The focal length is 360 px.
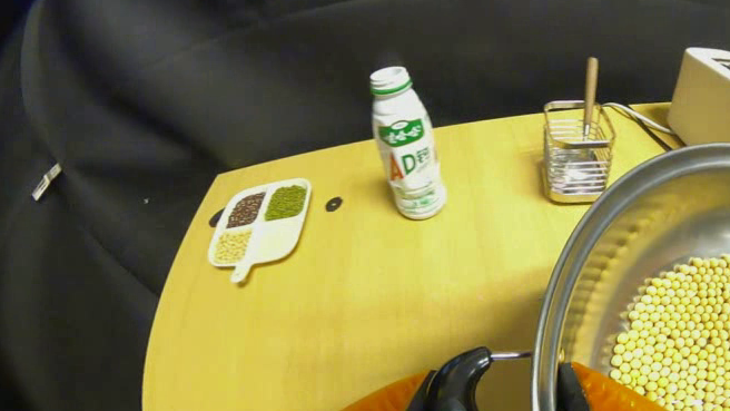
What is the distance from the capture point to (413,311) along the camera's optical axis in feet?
1.166

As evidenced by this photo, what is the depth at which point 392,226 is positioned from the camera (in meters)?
0.459

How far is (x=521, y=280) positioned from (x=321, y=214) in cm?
30.4

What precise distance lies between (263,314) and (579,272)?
1.258 feet

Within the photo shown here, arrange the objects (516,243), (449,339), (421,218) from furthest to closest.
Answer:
(421,218)
(516,243)
(449,339)

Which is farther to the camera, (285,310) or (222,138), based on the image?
(222,138)

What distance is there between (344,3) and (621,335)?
633 mm

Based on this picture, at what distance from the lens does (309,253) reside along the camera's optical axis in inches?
18.48

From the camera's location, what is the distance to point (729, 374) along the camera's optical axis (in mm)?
94

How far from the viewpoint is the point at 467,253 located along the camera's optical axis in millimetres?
385

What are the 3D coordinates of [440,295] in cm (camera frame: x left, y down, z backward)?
(-7.5, 10.8, -35.8)

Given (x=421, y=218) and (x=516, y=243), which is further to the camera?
(x=421, y=218)

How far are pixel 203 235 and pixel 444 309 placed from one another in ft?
1.438

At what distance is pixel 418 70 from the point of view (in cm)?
60.7

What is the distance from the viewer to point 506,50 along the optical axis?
55.3 centimetres

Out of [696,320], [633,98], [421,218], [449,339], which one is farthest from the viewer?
[633,98]

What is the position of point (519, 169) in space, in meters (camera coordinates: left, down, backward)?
(-0.215, -0.059, -0.467)

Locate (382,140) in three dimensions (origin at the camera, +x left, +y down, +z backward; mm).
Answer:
(-16, -78, -378)

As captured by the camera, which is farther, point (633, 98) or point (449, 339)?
point (633, 98)

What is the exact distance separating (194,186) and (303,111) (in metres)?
0.335

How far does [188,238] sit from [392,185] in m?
0.399

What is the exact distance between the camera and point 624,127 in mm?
455

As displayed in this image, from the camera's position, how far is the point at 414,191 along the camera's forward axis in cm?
41.5
